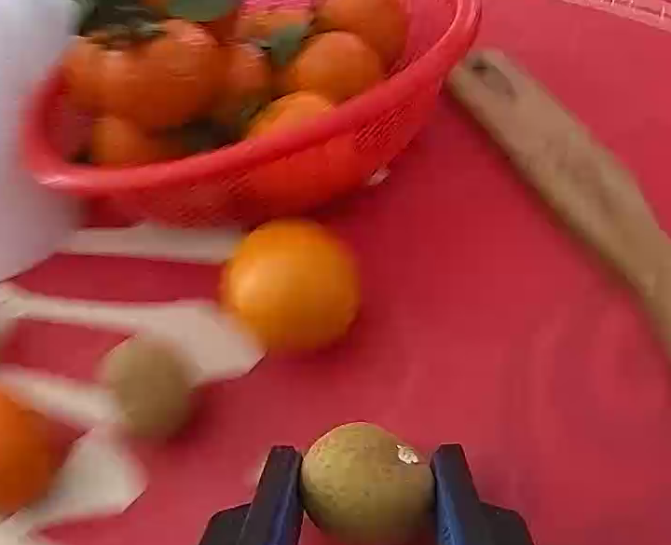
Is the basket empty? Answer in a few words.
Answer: No, it holds orange fruits.
Camera distance of the spot at pixel x=312, y=289? [centimeters]
Answer: The estimated depth of the spot at pixel x=312, y=289 from the camera is 13.9 centimeters.
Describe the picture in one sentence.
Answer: A dark gripper holds a small brownish-green round fruit above a red surface, with orange fruits in a red basket, a loose orange fruit, pale flat utensils and a wooden utensil nearby.
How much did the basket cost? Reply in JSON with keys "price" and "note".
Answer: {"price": null, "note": "The price can't be told from the photo."}
